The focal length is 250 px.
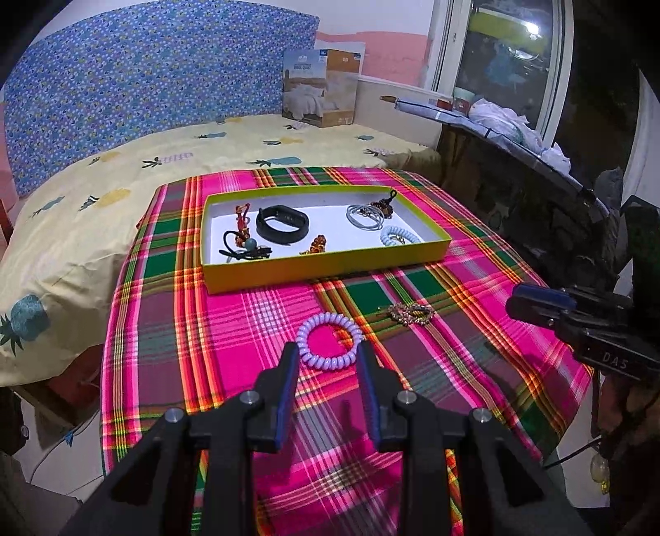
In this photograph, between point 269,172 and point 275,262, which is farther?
point 269,172

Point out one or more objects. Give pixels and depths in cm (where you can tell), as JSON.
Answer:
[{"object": "red-and-orange beaded cord", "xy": [241, 216]}, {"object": "yellow pineapple-print bedspread", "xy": [135, 181], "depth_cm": 55.1}, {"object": "lilac spiral hair tie", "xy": [328, 344]}, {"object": "black wristband", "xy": [283, 222], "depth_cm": 31.0}, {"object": "pale blue spiral hair tie", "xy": [399, 232]}, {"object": "white floor", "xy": [331, 225], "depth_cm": 32.3}]

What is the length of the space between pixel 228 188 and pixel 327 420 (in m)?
0.373

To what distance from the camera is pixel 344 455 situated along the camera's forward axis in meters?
0.133

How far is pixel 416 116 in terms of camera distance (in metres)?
1.162

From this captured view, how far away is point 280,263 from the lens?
8.45 inches

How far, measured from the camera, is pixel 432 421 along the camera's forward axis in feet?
0.210

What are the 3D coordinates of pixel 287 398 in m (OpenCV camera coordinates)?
(-0.014, 0.041, 0.082)

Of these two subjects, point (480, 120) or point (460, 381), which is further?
point (480, 120)

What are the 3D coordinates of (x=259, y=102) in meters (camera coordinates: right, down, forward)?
(-0.427, -1.149, 1.273)

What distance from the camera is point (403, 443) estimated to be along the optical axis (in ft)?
0.206

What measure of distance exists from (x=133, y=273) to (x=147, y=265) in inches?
0.74

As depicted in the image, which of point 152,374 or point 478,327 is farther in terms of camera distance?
point 478,327

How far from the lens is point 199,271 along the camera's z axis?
0.232 m

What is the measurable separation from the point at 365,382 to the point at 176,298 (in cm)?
18.9

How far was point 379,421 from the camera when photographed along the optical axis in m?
0.070

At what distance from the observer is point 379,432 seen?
6.6 cm

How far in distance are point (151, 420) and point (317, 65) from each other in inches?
63.33
